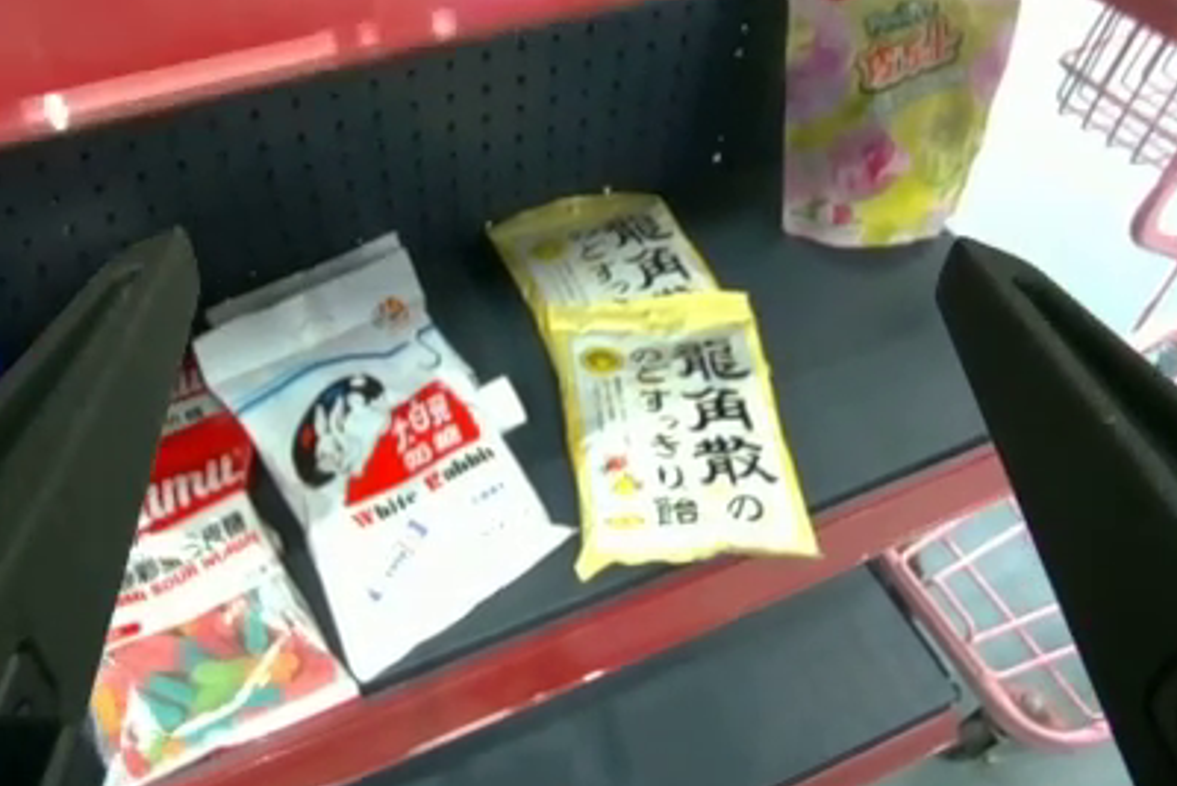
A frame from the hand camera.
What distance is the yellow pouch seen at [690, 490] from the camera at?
Estimated at 0.535m.
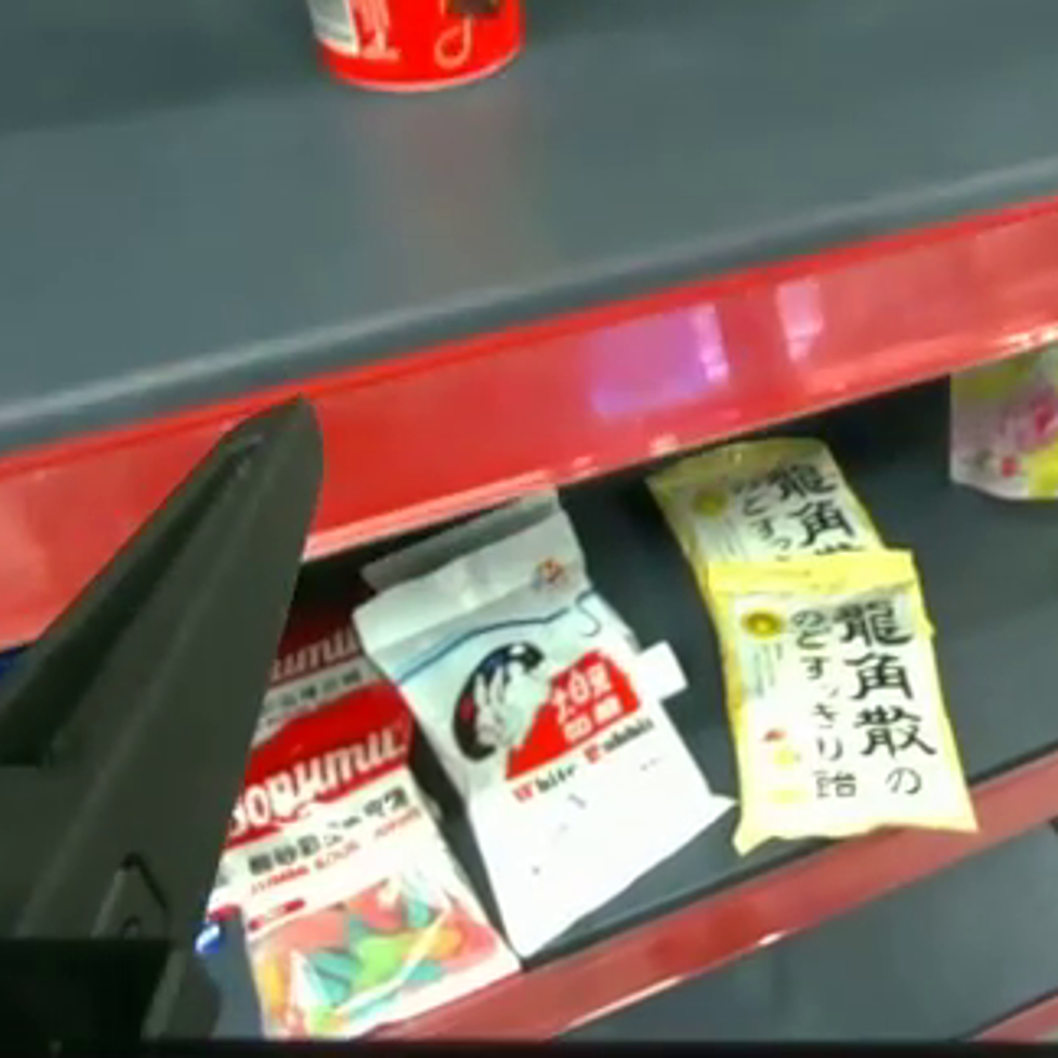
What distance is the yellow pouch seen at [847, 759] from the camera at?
Estimated at 0.597m.
